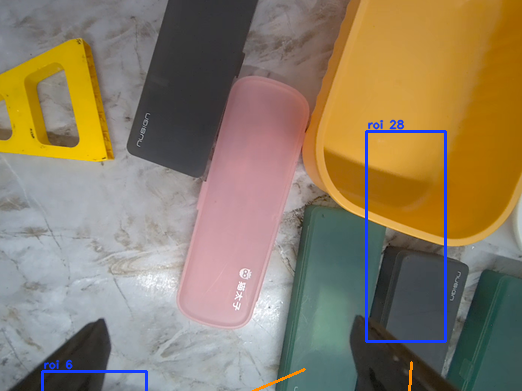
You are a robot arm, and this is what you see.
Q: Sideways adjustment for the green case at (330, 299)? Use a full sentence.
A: The horizontal offset in the image from the tool tip to the green case at (330, 299) is 4 inches right.
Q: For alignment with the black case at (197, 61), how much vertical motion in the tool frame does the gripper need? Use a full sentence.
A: Measured in the wrist cam image, the black case at (197, 61)'s vertical distance from the end effector's aim line is 3 inches up.
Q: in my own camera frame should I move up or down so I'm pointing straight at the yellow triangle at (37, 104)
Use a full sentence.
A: In the wrist camera image, pointing straight at the yellow triangle at (37, 104) requires the gripper to move up.
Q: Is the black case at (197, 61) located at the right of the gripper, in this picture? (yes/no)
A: no
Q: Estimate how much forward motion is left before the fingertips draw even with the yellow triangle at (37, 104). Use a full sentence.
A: Looking down the gripper's axis, the fingertips are behind the yellow triangle at (37, 104) by 7 inches.
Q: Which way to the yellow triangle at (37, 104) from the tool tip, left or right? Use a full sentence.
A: With the gripper as reference, the yellow triangle at (37, 104) sits to the left.
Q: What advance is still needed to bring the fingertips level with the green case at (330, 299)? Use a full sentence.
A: Along the tool axis, the green case at (330, 299) sits beyond the tool tip by 4 inches.
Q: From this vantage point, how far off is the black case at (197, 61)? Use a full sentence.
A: From the look of it, the black case at (197, 61) is 8 inches from the camera.
